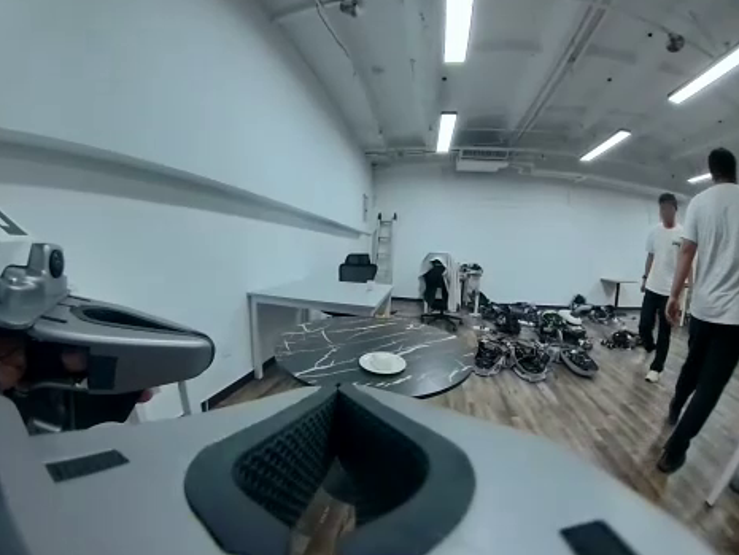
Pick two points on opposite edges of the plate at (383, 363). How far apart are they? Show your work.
True size ≈ 15.3 cm
Opposite edges: (359, 364), (406, 364)
Size in the image = 406 - 359 = 47 px
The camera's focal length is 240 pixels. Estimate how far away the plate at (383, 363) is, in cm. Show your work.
Depth = focal length × true size / size in the image = 240 × 15.3 / 47 = 78.1 cm
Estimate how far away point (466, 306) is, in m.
3.915
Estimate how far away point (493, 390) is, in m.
1.629
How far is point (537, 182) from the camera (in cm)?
403.4
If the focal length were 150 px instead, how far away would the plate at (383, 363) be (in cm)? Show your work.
Depth = focal length × true size / size in the image = 150 × 15.3 / 47 = 48.8 cm
